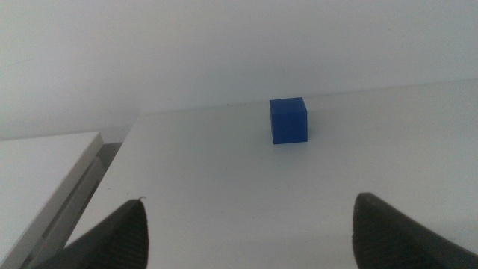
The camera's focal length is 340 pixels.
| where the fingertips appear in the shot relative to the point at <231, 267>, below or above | above |
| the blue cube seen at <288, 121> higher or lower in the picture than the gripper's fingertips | higher |
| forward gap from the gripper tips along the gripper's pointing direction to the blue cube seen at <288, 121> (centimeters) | 36.3 |
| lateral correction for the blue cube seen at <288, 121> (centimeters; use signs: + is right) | 6.9 |
